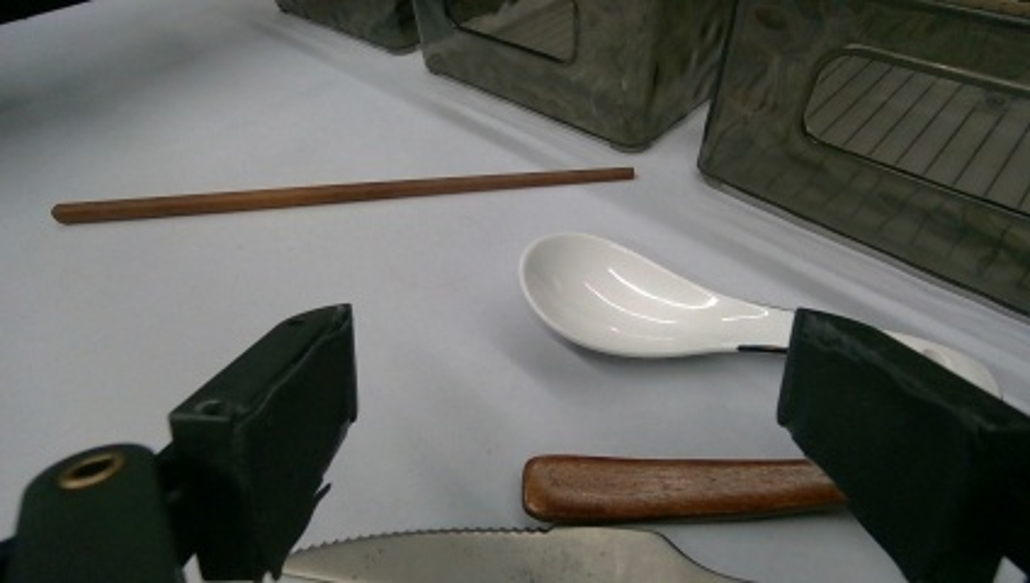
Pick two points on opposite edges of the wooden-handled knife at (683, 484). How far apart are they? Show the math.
Real size ≈ 1.3 cm
Opposite edges: (683, 460), (683, 516)
Size in pixels = 516 − 460 = 56 px
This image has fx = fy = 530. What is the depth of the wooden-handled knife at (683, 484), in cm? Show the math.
Depth = focal length × real size / size in pixels = 530 × 1.3 / 56 = 12.3 cm
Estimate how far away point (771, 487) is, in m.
0.125
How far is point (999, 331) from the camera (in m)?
0.156
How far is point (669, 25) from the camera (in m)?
0.199
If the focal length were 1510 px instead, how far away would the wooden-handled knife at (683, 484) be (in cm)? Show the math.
Depth = focal length × real size / size in pixels = 1510 × 1.3 / 56 = 35.1 cm
